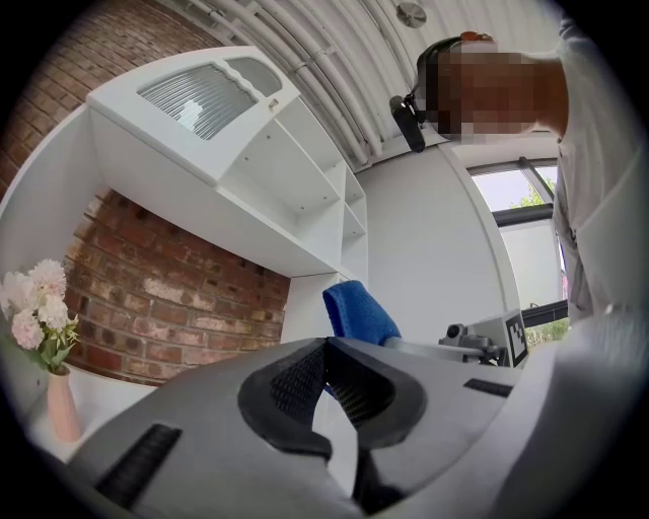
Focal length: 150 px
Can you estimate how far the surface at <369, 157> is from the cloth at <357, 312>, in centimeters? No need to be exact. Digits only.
167

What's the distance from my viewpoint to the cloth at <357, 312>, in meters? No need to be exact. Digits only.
0.12

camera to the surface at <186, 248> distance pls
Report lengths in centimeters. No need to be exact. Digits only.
38

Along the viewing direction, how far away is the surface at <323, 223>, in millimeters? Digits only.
616

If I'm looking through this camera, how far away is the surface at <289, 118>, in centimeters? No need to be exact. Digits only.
54

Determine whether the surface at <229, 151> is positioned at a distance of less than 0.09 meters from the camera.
No

